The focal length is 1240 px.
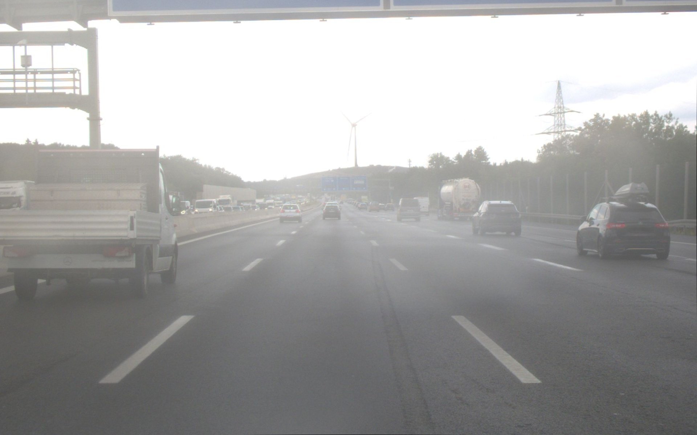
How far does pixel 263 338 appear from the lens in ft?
45.9

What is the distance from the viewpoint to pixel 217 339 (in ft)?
45.0

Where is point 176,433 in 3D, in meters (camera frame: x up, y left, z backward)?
(-1.47, 1.13, -8.34)

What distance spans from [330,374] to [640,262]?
2132 cm

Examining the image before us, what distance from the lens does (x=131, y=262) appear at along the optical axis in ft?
54.8

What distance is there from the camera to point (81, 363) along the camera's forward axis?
11.8m

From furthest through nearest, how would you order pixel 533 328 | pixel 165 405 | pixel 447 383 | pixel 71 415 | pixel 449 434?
pixel 533 328 → pixel 447 383 → pixel 165 405 → pixel 71 415 → pixel 449 434

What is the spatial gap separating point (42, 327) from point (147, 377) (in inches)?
236

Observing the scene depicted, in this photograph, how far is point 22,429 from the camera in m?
8.37

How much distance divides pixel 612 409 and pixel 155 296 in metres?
11.8

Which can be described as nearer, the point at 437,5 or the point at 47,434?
the point at 47,434

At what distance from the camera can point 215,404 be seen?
942 cm

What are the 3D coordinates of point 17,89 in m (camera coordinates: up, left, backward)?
(4.72, 12.63, -47.80)

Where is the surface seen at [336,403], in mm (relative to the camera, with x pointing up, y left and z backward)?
(-1445, 75, -9486)

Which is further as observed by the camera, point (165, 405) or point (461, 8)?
point (461, 8)

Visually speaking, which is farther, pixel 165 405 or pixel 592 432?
pixel 165 405

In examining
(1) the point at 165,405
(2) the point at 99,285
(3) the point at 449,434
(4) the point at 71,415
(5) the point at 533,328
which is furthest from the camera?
(2) the point at 99,285

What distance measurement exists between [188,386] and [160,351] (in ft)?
7.67

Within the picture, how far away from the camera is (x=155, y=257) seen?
1890 cm

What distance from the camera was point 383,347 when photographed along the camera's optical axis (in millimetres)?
13158

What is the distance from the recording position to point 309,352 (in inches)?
500

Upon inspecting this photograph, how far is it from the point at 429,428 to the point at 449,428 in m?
0.14

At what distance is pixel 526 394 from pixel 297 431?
2.45 metres
